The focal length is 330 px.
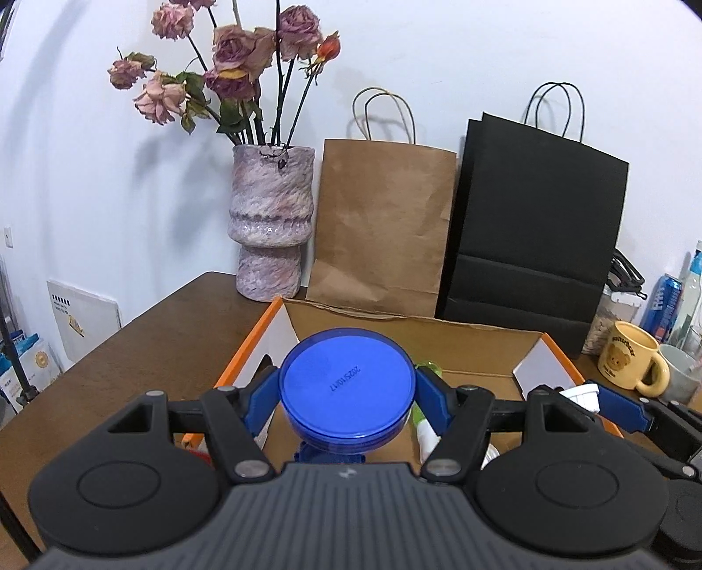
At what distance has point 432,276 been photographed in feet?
1.59

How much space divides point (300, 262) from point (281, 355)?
0.23m

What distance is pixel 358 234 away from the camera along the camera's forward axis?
49.7 centimetres

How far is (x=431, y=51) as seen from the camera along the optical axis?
16.48 inches

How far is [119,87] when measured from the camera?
1.207 ft

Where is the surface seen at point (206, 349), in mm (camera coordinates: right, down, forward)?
(-176, 70, 374)

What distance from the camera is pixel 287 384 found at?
14.1cm

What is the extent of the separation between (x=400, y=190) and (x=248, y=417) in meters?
0.42

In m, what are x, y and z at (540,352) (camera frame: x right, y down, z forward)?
(0.235, 0.073, 0.348)

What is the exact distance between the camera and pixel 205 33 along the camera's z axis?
0.45m

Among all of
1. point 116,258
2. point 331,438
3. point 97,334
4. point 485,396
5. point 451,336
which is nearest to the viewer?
point 485,396

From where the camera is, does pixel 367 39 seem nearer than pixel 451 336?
No

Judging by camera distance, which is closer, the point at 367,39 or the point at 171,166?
the point at 367,39

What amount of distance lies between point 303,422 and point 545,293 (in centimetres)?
43.2

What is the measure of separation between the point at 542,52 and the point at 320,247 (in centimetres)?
53.5

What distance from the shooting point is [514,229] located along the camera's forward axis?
15.98 inches

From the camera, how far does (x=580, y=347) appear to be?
43.6 cm

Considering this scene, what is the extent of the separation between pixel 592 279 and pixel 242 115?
1.875 ft

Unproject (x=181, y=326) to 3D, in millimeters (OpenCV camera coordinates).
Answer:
(-233, 47, 413)

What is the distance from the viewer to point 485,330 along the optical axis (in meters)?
0.36

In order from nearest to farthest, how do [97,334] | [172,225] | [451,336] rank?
1. [451,336]
2. [172,225]
3. [97,334]
